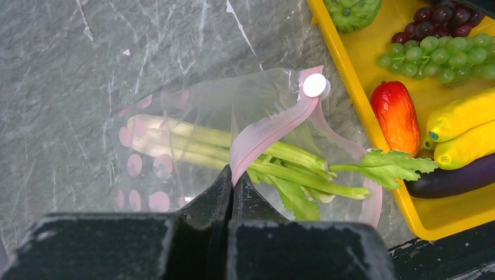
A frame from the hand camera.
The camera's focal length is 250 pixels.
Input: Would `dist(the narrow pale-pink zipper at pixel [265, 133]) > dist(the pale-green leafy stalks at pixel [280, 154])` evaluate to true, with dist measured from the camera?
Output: no
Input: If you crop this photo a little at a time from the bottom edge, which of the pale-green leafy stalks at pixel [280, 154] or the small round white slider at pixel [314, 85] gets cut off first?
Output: the pale-green leafy stalks
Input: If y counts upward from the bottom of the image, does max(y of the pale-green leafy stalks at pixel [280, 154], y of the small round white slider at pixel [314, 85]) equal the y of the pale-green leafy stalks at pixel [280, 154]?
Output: no
